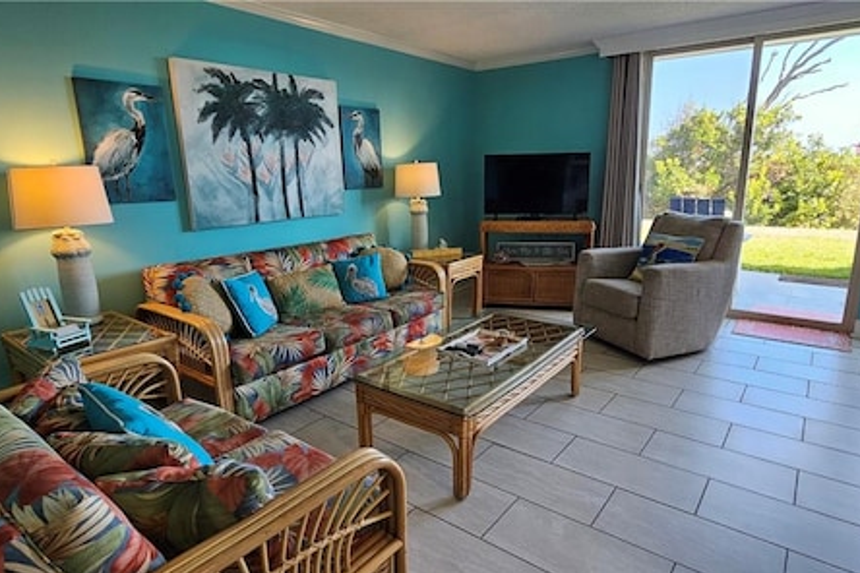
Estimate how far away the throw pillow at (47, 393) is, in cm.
142.0
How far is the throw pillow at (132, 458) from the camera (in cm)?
108.4
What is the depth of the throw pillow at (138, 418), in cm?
129.9
